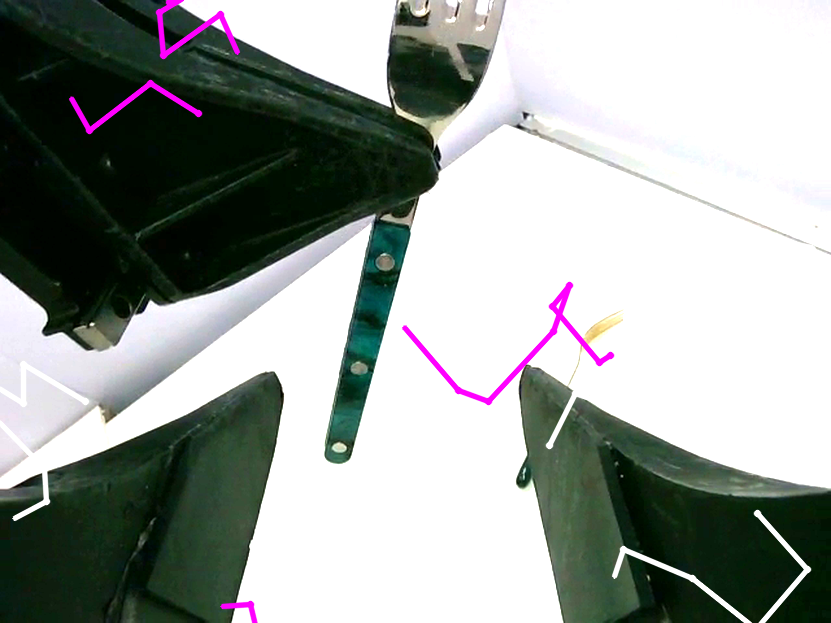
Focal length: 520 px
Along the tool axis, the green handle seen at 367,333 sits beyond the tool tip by 2.6 cm.
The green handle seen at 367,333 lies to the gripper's left.
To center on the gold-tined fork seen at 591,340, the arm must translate right.
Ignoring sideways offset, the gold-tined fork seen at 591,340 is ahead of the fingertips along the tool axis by 21.3 cm.
